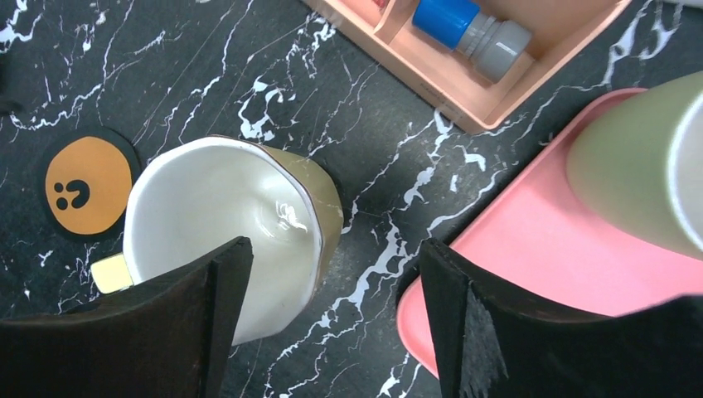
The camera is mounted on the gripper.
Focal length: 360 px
Pixel (312,88) or pixel (510,333): which one is farther away from the camera? Answer: pixel (312,88)
Pixel (130,207) or pixel (395,230): which one is farther away from the camera? Answer: pixel (395,230)
Pixel (59,183) or pixel (607,119): which one is farther away from the camera? Answer: pixel (59,183)
How far is pixel (298,84) from me, looking through this camera? A rough figure will do. Answer: 242 millimeters
